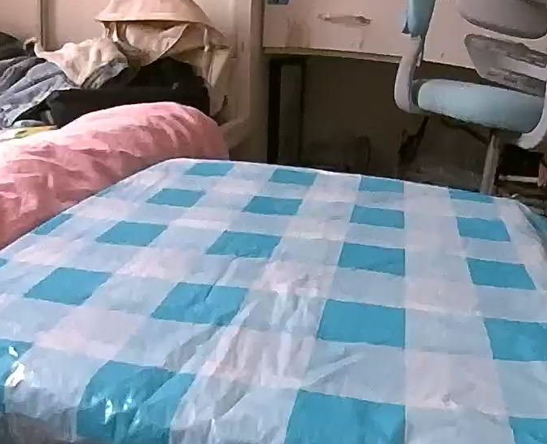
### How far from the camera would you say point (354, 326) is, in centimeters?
30.7 cm.

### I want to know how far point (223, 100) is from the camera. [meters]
1.221 m.

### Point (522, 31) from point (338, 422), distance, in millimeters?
841 mm.

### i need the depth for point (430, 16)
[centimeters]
85.1 cm.

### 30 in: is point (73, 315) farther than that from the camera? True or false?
False.

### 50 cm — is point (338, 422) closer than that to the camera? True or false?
True.

